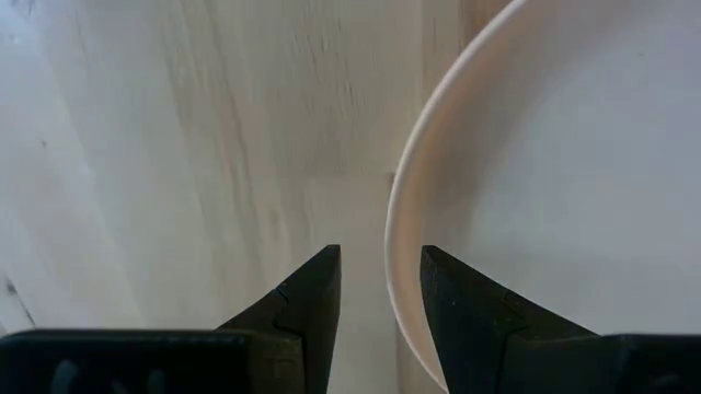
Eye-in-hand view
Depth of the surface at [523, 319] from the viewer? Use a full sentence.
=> Looking through the camera, the surface at [523, 319] is about 6.2 cm away.
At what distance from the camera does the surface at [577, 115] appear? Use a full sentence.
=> The distance between the lens and the surface at [577, 115] is 11.1 cm.
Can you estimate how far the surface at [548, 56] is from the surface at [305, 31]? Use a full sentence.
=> The direct distance between the surface at [305, 31] and the surface at [548, 56] works out to 7.5 cm.
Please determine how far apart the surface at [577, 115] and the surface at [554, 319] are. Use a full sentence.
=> The surface at [577, 115] and the surface at [554, 319] are 7.7 cm apart.
